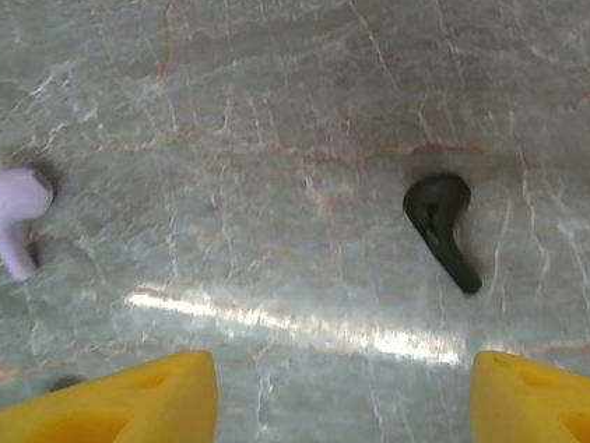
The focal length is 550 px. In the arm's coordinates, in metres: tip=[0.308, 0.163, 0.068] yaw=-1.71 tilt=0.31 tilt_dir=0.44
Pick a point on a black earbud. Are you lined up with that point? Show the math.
Black earbud: pixel (441, 224)
Spot straight below the gripper: (377, 266)
Error right in the picture ≈ 0.015 m
Error up in the picture ≈ 0.015 m
Picture right, in the arm's axes = (cos(yaw), sin(yaw)) = (cos(-1.71), sin(-1.71)) = (-0.139, -0.990)
Picture up, in the arm's axes = (-sin(yaw), cos(yaw)) = (0.990, -0.139)
Move = error right × picture right + error up × picture up = 0.015 × (-0.139, -0.990) + 0.015 × (0.990, -0.139) = (0.013, -0.017) m
New position = tip + move = (0.308, 0.163) + (0.013, -0.017) = (0.321, 0.146) m
Length of the move = √(0.013² + (-0.017)²) = 0.021 m
Lined up (within 0.02 m)? 0.021 ≥ 0.02, so no
